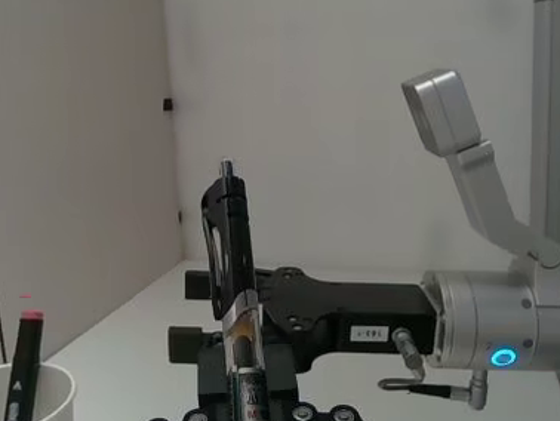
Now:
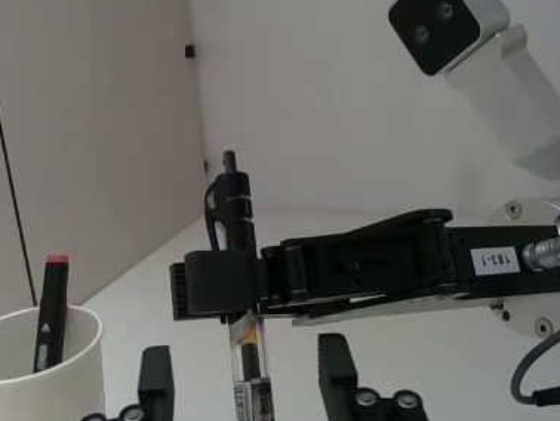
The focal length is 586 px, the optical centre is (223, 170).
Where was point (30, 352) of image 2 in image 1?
[0, 410]
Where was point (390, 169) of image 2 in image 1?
[360, 226]
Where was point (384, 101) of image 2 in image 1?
[355, 159]
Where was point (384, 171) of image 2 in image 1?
[354, 227]
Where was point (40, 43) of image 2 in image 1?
[23, 97]
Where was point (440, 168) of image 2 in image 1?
[409, 226]
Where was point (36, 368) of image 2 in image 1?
out of view
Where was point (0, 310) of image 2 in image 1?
out of view
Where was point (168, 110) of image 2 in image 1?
[144, 162]
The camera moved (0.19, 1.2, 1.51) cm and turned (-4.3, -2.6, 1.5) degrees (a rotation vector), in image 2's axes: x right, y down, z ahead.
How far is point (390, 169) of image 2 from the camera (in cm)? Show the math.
Match in image 1: (360, 226)
Lens distortion: small
Without the rotation = (360, 226) rotated by (4.3, 2.6, -1.5) degrees = (389, 178)
Shift in y = 178 - 169 = 9 px, too small to triangulate
Depth by eye: about 82.8 cm
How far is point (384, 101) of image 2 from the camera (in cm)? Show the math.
Match in image 1: (355, 159)
Lens distortion: small
Without the rotation = (355, 159) rotated by (4.3, 2.6, -1.5) degrees = (383, 111)
Shift in y = 111 - 101 = 10 px
Pixels from centre = 111 - 170 = -59 px
Depth = (focal length * move down - pixels from centre * move ahead) / shift = (586 * 1.2 - (-59) * 1.51) / 10 = (703.2 - (-89.09)) / 10 = 792.29 / 10 = 79.2 cm
